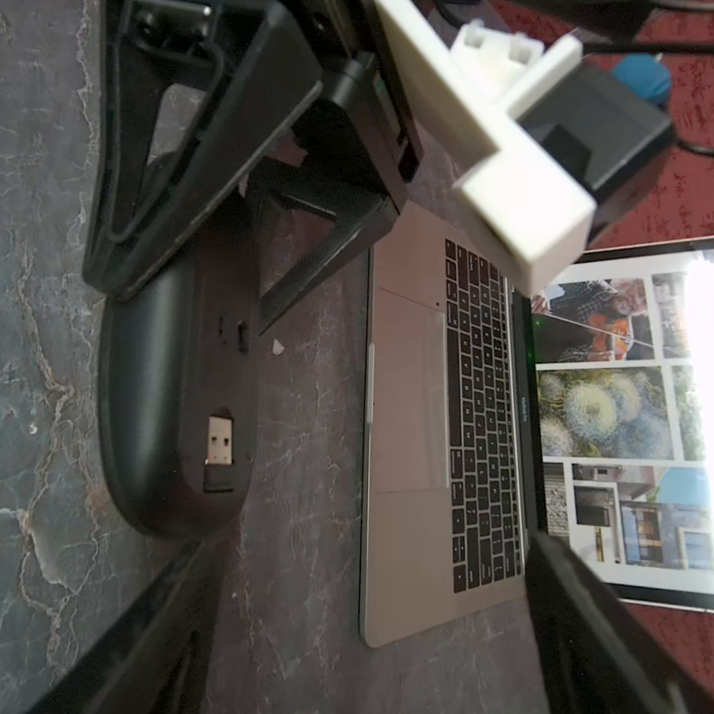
Q1. What lateral offset separates the silver-grey laptop seen at (410, 400) from the gripper's fingertips?
(1) 30 mm left
(2) 30 mm right
A1. 2

Q2. Find the distance between the silver-grey laptop seen at (410, 400) and the camera.
(1) 359 mm
(2) 219 mm
A2. 1

